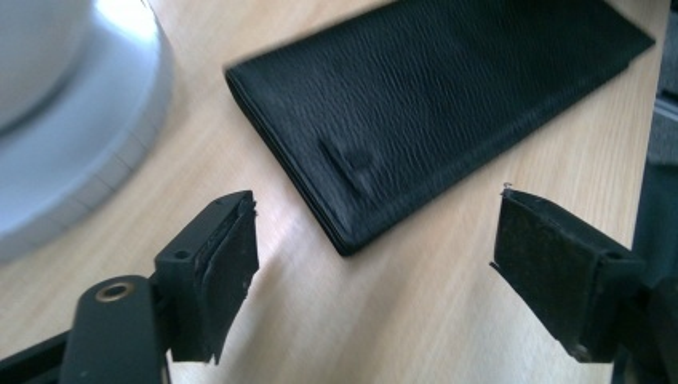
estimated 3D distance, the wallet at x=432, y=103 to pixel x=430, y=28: 4.4 centimeters.
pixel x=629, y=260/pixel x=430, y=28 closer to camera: Pixel x=629, y=260.
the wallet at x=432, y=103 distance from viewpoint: 14.5 centimeters.
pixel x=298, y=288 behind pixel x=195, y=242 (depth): 5.5 centimeters.
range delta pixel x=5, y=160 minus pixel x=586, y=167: -3.3 centimeters.
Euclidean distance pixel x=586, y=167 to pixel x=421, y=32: 9.7 centimeters.
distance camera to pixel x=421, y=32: 16.0 centimeters.
